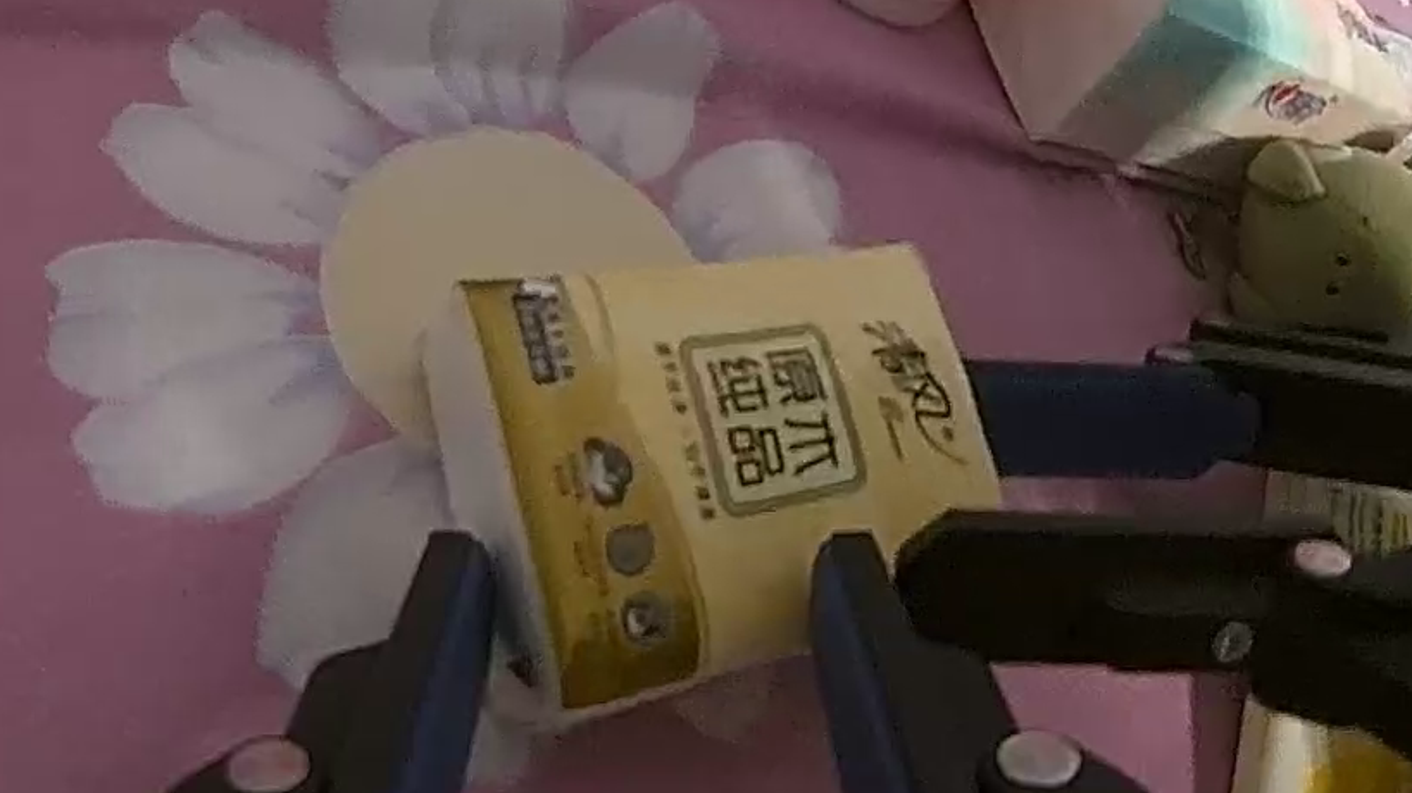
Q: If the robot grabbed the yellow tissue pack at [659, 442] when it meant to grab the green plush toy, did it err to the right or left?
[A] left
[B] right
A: A
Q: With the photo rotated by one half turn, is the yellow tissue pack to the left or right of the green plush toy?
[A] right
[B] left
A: A
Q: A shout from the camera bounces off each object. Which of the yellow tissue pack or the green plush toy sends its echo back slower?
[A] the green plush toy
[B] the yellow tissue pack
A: A
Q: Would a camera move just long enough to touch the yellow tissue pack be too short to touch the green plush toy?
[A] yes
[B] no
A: A
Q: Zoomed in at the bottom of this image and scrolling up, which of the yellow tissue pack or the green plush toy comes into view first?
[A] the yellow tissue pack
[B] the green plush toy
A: A
